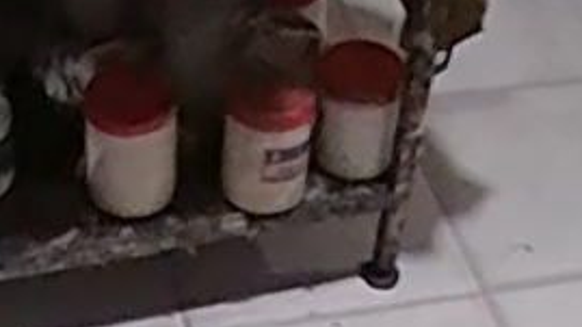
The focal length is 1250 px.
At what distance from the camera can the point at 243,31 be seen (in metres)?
1.541

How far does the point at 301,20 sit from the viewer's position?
1596mm

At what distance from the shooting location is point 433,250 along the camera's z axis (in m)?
1.770

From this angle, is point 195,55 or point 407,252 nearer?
point 195,55

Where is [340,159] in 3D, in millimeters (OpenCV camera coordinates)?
(62, -5, 1550)

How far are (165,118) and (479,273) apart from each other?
1.761ft

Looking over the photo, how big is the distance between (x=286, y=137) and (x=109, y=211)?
9.17 inches

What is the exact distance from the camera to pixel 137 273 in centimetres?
162.6

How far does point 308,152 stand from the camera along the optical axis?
1484 mm

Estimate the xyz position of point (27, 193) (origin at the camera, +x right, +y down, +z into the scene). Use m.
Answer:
(-0.392, 0.045, 1.848)

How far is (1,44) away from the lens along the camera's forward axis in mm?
1829

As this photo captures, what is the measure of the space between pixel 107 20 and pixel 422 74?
47.6cm

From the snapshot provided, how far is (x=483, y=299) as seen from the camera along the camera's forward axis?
1688mm

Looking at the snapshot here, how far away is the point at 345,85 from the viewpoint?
1506 mm

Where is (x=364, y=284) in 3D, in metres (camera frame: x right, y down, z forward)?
(0.099, 0.163, 1.680)

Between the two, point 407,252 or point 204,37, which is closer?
point 204,37

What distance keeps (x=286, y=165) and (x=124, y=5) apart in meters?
0.371

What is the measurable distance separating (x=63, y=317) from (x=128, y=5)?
430 mm

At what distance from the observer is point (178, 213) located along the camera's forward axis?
1.510 metres

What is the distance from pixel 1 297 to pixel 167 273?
0.218 m

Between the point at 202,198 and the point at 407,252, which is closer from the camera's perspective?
the point at 202,198
